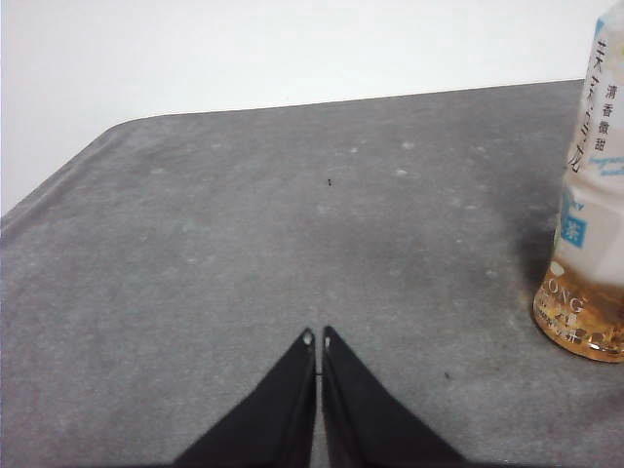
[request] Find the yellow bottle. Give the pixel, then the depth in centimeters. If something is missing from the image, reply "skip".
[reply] (590,205), 20.6 cm
